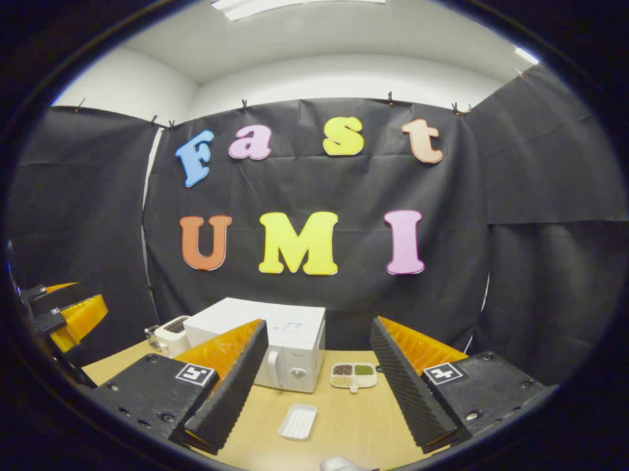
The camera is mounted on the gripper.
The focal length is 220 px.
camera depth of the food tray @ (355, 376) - 0.529 m
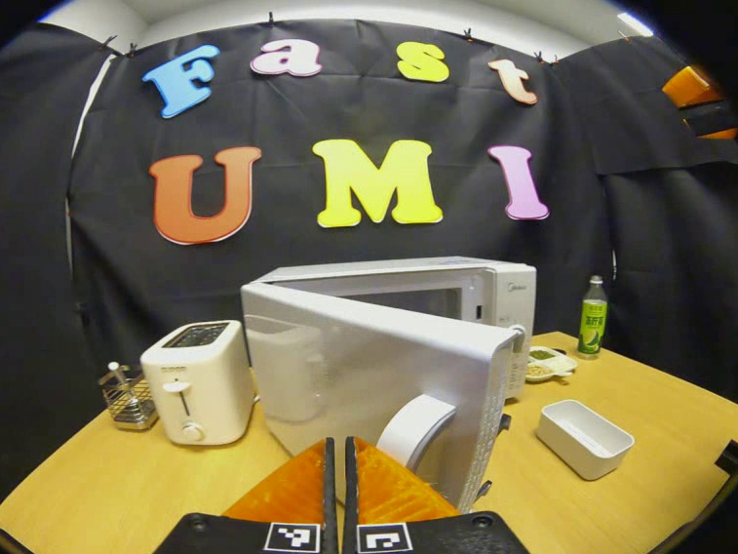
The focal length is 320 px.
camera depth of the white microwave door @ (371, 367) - 0.171 m
